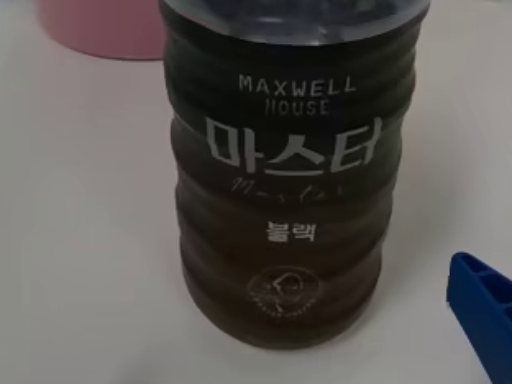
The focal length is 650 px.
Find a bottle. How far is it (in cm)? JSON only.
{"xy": [294, 5], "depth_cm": 13.9}
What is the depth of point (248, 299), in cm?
19.5
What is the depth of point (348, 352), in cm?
20.8
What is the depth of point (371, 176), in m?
0.170
